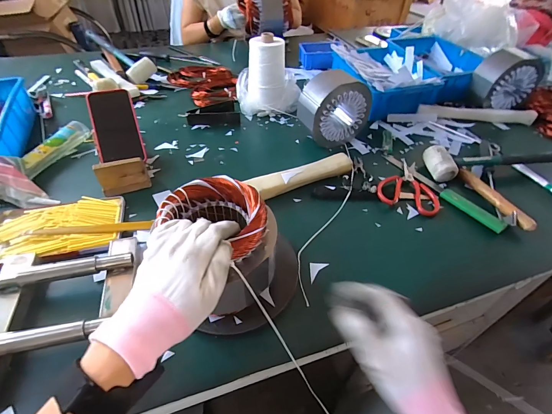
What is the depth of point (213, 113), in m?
0.769
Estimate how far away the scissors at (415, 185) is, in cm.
61.4
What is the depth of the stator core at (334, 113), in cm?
68.1
